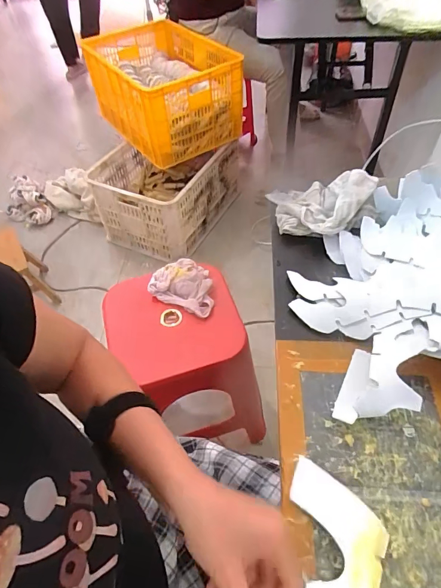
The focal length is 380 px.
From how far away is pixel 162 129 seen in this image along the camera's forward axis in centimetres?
135.5

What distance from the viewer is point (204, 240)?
1.630 m

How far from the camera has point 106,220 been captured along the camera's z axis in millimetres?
1592

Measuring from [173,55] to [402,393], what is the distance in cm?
182.2

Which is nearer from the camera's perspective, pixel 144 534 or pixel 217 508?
pixel 217 508

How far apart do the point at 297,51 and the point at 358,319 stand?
4.147 feet

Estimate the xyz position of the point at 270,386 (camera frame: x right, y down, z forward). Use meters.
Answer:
(0.165, 0.307, 1.247)

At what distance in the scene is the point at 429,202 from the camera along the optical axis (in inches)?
21.98

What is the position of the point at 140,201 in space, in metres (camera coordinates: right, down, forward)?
(-0.288, -0.333, 1.362)

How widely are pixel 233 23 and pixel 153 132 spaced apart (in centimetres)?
66.7

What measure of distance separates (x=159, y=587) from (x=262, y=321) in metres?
0.928

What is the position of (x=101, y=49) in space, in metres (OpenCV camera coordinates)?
(-0.505, -1.040, 1.607)

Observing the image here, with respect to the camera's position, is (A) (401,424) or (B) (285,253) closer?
(A) (401,424)

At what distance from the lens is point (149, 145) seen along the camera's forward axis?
1.466m

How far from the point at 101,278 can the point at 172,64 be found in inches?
39.14

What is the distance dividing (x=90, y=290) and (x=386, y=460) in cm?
133.3

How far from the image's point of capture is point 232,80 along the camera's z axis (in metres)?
1.423

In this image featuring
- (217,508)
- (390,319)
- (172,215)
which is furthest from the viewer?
(172,215)

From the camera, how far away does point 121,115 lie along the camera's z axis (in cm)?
158.5

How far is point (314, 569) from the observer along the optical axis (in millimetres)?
328

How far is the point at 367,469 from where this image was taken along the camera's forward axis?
0.371m

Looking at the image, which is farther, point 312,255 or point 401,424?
point 312,255

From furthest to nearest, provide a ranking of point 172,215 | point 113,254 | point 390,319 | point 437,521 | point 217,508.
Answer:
point 113,254
point 172,215
point 390,319
point 437,521
point 217,508
